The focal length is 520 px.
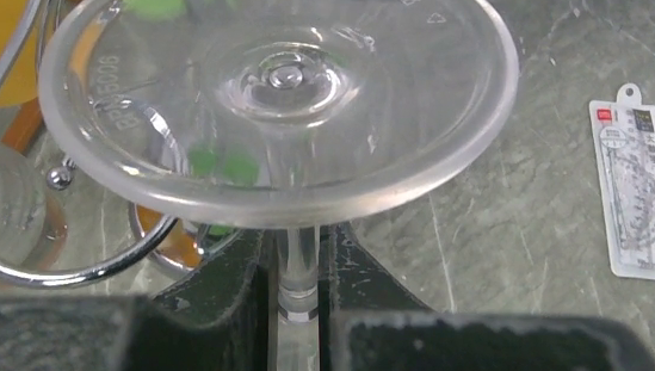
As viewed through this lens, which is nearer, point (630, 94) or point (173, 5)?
point (173, 5)

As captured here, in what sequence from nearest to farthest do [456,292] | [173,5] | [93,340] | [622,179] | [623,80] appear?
[93,340] < [173,5] < [456,292] < [622,179] < [623,80]

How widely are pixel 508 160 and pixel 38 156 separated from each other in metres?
0.433

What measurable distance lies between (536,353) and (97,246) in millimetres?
459

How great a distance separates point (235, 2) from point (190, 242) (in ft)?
1.185

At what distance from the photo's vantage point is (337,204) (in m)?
0.069

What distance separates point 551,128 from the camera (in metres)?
0.496

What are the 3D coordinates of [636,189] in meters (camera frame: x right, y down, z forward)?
(0.287, 0.003, 0.474)

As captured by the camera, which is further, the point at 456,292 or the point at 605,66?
the point at 605,66

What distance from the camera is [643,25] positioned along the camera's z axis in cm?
54.4

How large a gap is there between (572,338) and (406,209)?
433mm

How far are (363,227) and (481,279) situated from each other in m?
0.109

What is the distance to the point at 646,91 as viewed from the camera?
515mm

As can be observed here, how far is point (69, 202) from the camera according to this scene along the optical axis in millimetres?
452

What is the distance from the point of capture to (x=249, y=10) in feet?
0.290

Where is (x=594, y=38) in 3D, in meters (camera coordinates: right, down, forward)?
(0.285, -0.157, 0.535)

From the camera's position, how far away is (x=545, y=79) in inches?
20.27

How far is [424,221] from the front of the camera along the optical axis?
0.460 metres

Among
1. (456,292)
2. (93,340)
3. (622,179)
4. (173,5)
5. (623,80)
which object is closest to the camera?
(93,340)

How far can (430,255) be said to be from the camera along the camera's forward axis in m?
0.449

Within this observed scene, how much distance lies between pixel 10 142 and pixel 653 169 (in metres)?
0.588

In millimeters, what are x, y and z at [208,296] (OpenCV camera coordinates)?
(-19, 17, 82)

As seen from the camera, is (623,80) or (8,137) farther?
(623,80)
